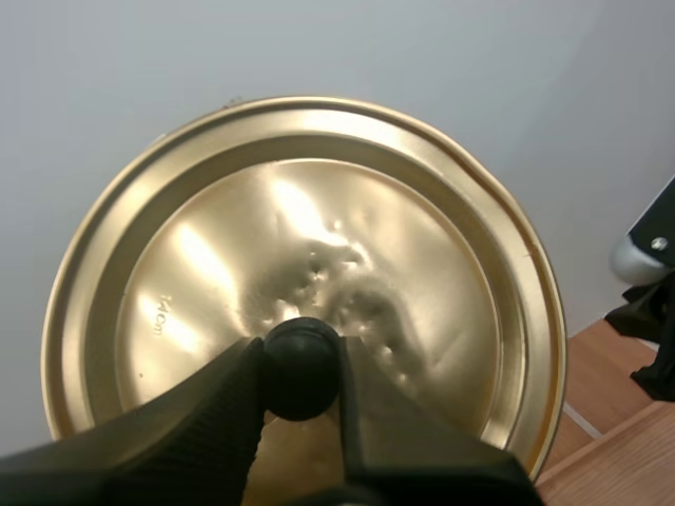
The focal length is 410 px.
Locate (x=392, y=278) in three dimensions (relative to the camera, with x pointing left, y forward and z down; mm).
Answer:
(-17, 148, 10)

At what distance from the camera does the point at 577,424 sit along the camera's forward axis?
54.1 cm

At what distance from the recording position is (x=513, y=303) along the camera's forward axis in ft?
0.469

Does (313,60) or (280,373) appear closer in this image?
(280,373)

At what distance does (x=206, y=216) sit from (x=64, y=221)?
0.259m

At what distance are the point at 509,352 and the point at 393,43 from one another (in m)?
0.319

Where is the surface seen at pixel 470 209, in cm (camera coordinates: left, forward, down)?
(-4.4, 14.4, -1.5)

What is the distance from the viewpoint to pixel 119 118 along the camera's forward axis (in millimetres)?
321

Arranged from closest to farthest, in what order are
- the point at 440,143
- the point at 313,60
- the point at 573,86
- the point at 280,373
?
the point at 280,373 < the point at 440,143 < the point at 313,60 < the point at 573,86

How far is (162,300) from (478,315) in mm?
114

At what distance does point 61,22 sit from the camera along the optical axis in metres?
0.286

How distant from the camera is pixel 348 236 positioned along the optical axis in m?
0.149

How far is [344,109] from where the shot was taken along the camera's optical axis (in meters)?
0.147

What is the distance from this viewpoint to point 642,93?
19.56 inches

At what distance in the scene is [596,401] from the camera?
1.823 ft

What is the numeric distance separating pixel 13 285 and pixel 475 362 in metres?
0.377

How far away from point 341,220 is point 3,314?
355mm

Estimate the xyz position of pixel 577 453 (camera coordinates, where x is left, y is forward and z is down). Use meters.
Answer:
(-0.282, 0.493, 0.245)

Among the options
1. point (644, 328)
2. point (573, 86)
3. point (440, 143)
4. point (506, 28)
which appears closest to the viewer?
point (440, 143)

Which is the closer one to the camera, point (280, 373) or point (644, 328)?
point (280, 373)

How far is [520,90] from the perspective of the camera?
0.437m

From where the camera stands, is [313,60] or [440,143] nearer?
[440,143]

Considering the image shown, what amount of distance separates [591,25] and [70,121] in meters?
0.511
